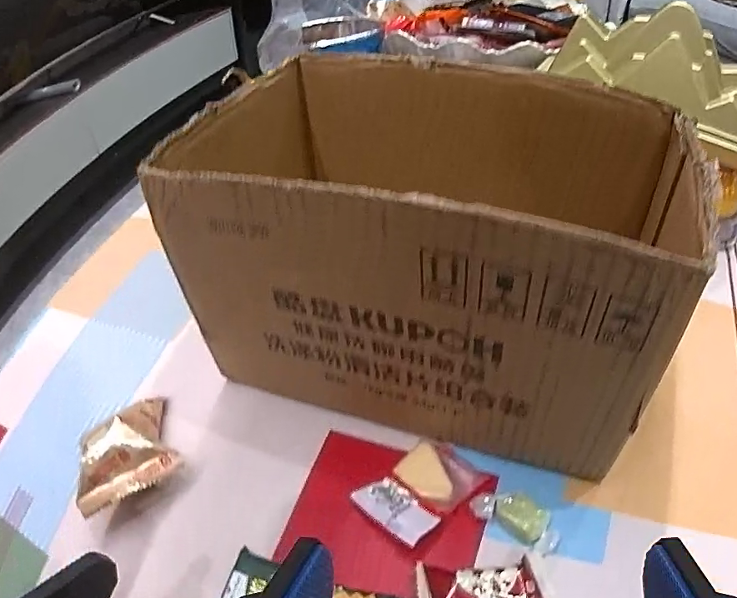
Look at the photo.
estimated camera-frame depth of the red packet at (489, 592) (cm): 19
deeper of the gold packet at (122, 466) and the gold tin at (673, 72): gold tin
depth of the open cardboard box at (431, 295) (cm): 19
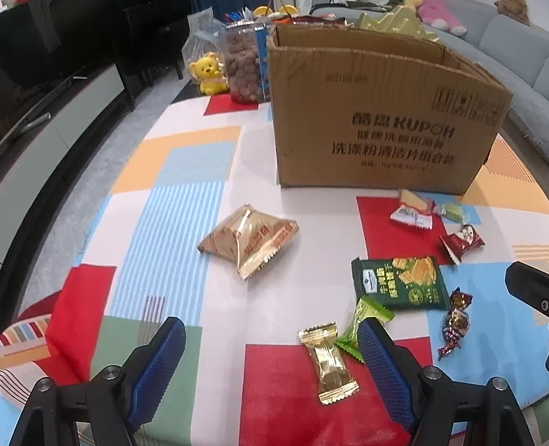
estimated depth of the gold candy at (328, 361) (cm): 16
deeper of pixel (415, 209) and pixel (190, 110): pixel (190, 110)
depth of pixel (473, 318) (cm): 17
